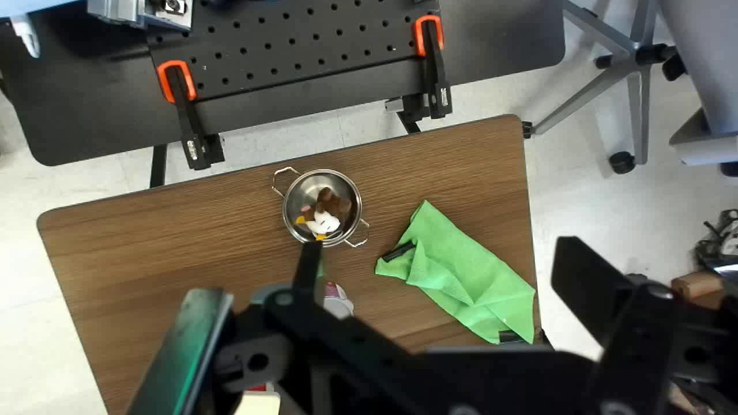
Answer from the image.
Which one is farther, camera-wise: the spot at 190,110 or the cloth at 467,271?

cloth at 467,271

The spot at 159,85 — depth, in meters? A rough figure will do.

0.46

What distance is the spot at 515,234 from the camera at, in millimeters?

640

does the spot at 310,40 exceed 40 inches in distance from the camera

No

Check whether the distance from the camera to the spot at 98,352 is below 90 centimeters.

Yes

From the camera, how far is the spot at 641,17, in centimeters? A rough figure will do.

115

